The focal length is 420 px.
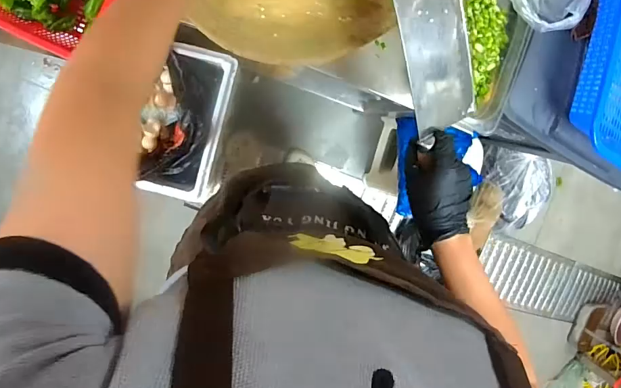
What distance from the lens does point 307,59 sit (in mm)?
566

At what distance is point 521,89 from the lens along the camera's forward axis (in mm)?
676

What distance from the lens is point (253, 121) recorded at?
55.71 inches

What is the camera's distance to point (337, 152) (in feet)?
4.98

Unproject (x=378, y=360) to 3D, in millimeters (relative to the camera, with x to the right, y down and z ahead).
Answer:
(35, 86, 199)

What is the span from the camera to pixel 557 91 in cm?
70.5

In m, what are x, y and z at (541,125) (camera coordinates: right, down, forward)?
(0.446, -0.122, 0.709)

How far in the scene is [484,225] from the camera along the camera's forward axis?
4.703 ft

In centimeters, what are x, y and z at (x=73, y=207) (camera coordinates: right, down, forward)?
(-14.4, 1.1, 22.5)

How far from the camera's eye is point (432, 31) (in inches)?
15.72

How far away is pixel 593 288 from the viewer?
2.00 meters

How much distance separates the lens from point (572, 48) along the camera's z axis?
0.66 meters
